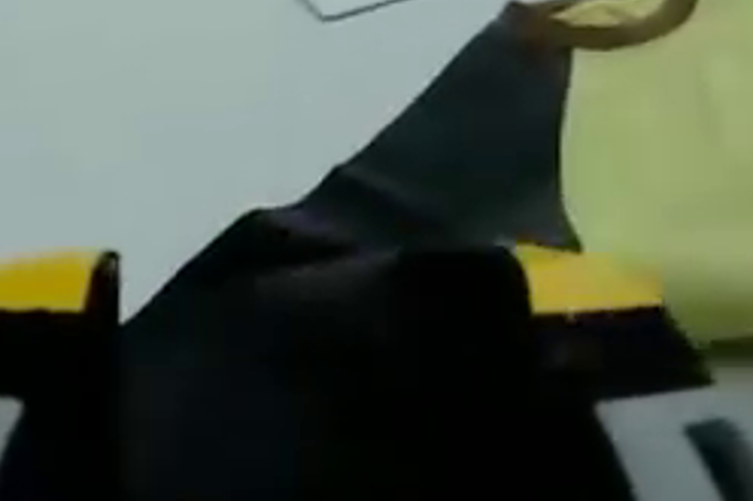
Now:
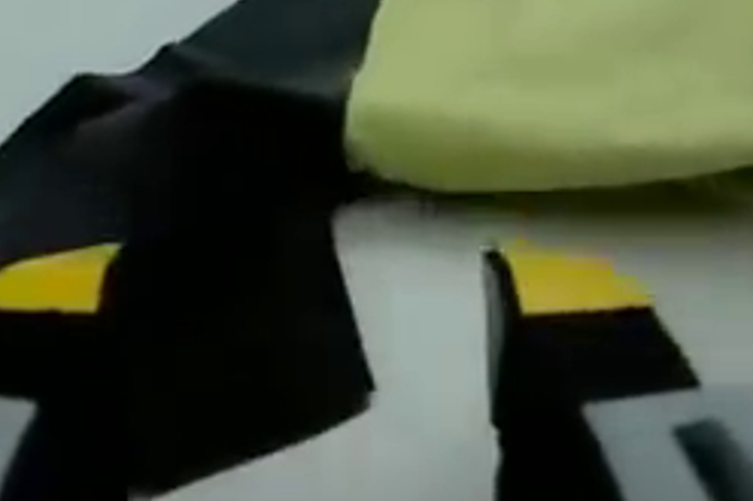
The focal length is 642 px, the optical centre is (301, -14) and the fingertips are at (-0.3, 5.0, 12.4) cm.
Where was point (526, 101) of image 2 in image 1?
[742, 226]
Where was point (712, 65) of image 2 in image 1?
out of view
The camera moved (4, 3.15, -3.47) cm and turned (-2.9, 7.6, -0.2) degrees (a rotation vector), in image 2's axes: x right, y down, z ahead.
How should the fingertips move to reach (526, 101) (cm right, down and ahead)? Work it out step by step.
In image 1: (742, 226)
Lens distortion: too large to triangulate
Estimated depth ≈ 19.8 cm
Right of the camera ≈ 7.4 cm
Down from the camera ≈ 3.7 cm
From the fingertips = (right, down, depth) − fingertips = (7.4, 3.7, 19.8) − (-0.3, 5.0, 12.4) = (7.7, -1.3, 7.4) cm
Between the fingers? no
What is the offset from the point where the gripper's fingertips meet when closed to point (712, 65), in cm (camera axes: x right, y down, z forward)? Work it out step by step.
In image 1: out of view, so can't triangulate
Estimated depth ≈ 19.0 cm
Right of the camera ≈ 14.4 cm
Down from the camera ≈ 2.7 cm
From the fingertips = (right, down, depth) − fingertips = (14.4, 2.7, 19.0) − (-0.3, 5.0, 12.4) = (14.7, -2.3, 6.6) cm
Between the fingers? no
